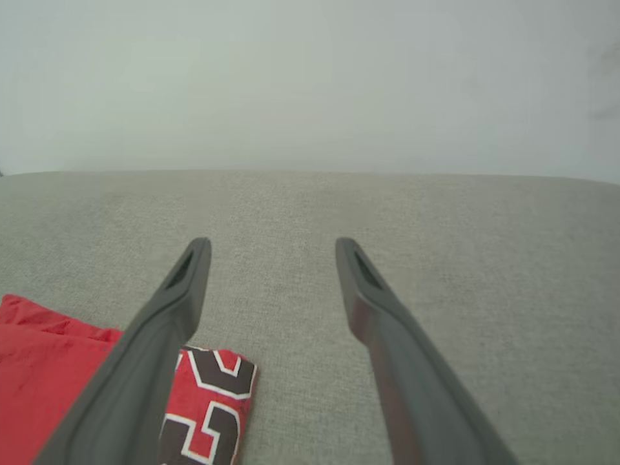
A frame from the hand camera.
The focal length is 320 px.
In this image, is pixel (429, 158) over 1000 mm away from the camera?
Nope.
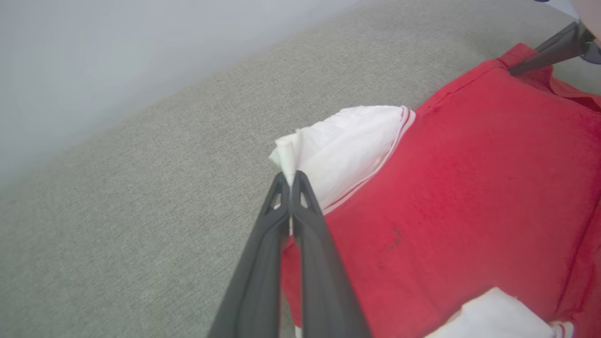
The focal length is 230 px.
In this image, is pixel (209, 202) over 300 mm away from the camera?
Nope.
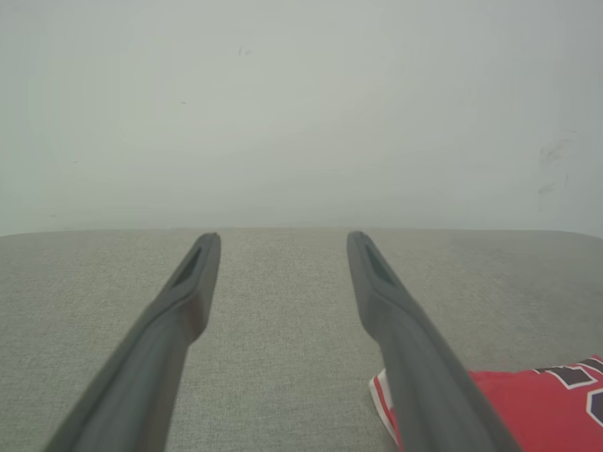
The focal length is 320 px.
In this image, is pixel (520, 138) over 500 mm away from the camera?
Yep.
